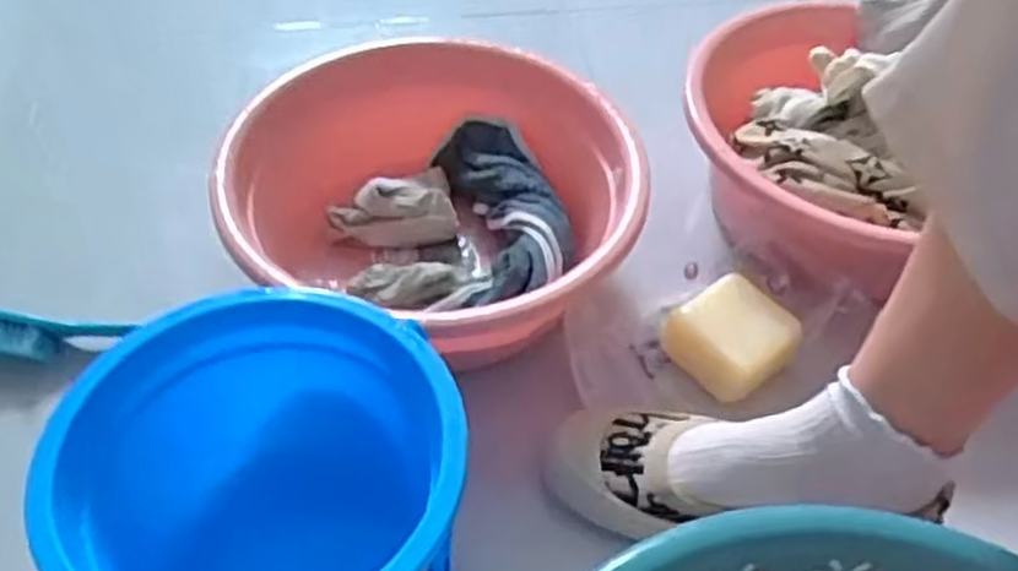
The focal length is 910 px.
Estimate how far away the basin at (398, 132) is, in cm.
70.2
